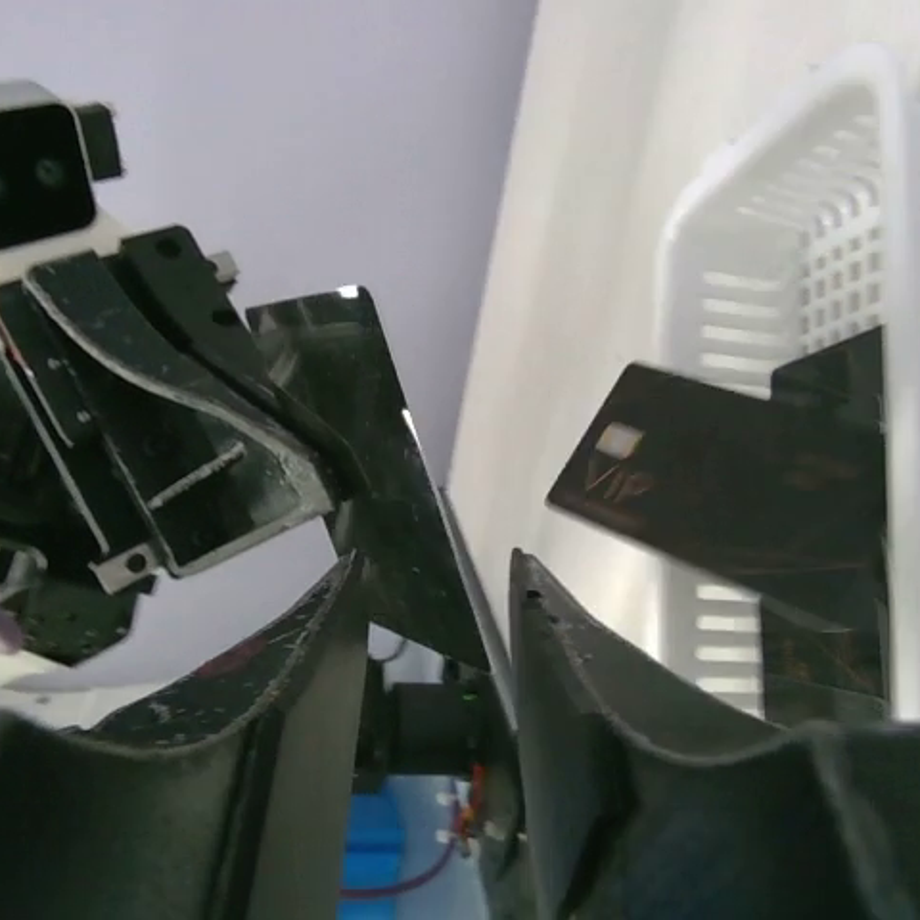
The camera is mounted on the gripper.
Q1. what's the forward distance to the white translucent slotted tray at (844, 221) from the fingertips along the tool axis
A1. approximately 4.8 inches

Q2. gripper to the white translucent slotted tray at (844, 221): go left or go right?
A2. right

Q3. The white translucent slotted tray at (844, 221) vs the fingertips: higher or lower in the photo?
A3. higher

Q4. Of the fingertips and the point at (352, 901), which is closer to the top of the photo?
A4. the fingertips

